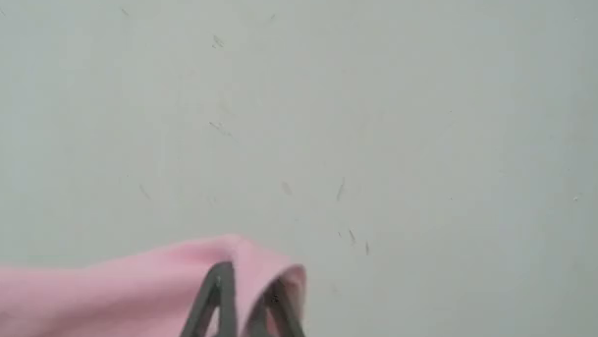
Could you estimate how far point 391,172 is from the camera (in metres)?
0.502

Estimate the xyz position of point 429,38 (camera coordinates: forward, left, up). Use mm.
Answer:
(457, -114, 114)

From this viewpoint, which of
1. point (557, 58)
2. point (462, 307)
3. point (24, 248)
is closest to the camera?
point (557, 58)

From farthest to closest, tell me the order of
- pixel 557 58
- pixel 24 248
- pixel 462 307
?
pixel 24 248 > pixel 462 307 > pixel 557 58

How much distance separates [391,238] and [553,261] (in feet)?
0.495

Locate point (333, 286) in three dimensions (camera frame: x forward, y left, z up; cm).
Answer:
(57.1, -4.0, -13.9)

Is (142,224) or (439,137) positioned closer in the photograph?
(439,137)

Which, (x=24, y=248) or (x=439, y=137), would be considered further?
(x=24, y=248)

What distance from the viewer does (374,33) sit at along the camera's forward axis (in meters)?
0.471

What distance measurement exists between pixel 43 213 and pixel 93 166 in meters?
0.144

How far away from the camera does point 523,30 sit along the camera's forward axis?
434 millimetres

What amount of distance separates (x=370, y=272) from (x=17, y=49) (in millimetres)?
527

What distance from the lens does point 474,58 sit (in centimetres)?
45.0

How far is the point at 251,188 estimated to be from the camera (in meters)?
0.560

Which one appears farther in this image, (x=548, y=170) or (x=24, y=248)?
(x=24, y=248)

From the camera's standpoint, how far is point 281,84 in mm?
512

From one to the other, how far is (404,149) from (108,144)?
36.7 centimetres

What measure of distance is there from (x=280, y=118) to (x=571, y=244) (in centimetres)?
30.3

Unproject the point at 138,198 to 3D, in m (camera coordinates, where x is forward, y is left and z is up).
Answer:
(0.621, 0.211, -0.040)

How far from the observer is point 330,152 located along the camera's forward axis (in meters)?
0.516

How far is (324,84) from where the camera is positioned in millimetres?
498

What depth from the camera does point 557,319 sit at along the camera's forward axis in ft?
1.642

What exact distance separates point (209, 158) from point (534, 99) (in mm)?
332
